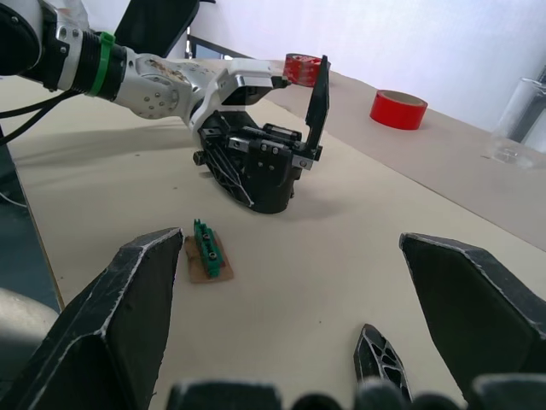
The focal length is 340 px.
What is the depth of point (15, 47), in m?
0.257
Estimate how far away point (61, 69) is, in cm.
29.3
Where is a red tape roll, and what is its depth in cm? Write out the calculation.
Position in the image: (398, 110)
Edge pixels: (373, 102), (421, 118)
Span in the image = √((421 - 373)² + (118 - 102)²) = 51 px
True span ≈ 9.0 cm
Depth = focal length × true span / span in the image = 340 × 9.0 / 51 = 60.0 cm
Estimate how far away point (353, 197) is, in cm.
36.0
